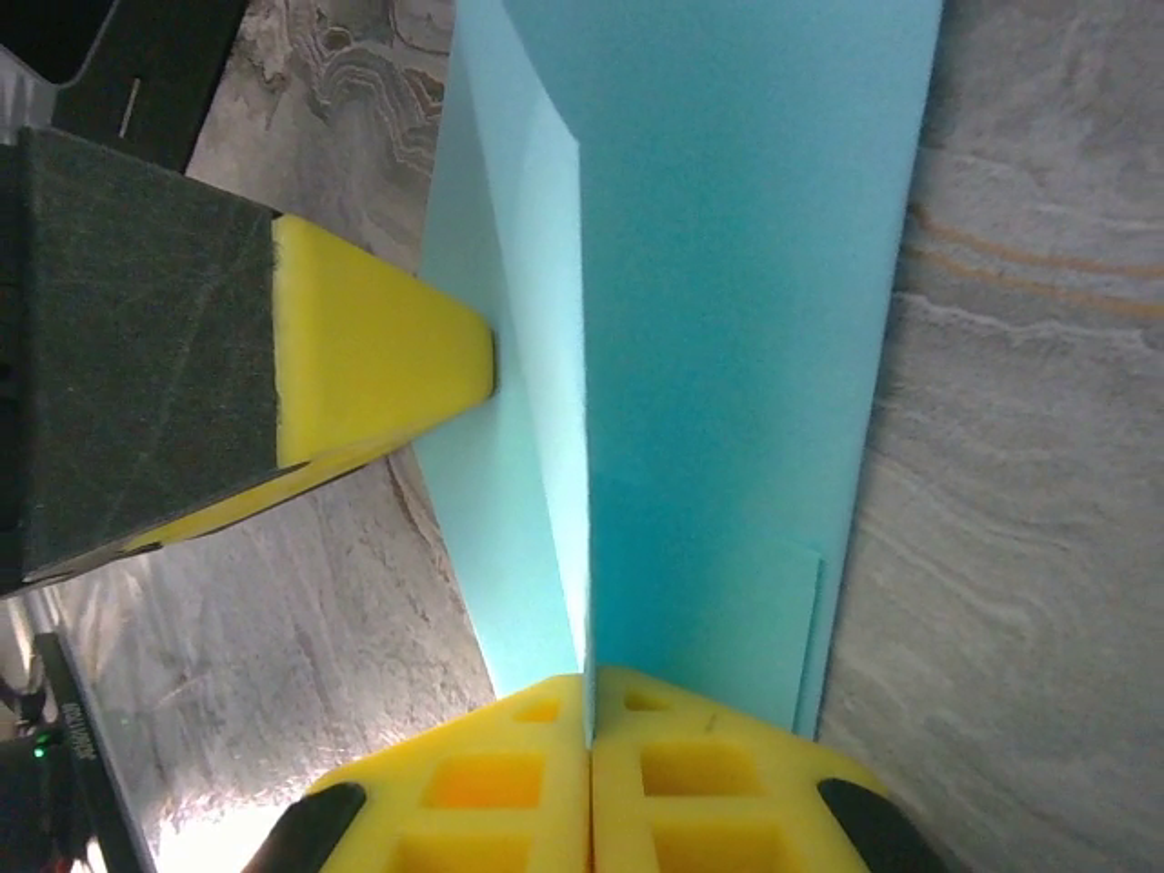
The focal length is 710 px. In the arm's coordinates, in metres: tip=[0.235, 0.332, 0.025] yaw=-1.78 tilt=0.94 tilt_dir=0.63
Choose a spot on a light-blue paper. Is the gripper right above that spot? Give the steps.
Light-blue paper: at (673, 180)
Spot straight below the gripper: (635, 695)
Error right in the image ~ 0.013 m
Error up in the image ~ 0.070 m
Image right, in the arm's axes = (cos(yaw), sin(yaw)) = (cos(-1.78), sin(-1.78)) = (-0.208, -0.978)
Image up, in the arm's axes = (-sin(yaw), cos(yaw)) = (0.978, -0.208)
Move = error right * image right + error up * image up = 0.013 * (-0.208, -0.978) + 0.070 * (0.978, -0.208) = (0.066, -0.027) m
New position = tip + move = (0.235, 0.332) + (0.066, -0.027) = (0.301, 0.305) m
Distance to move = sqrt(0.066**2 + (-0.027)**2) = 0.071 m
Lined up (within 0.02 m)? 0.071 >= 0.02, so no
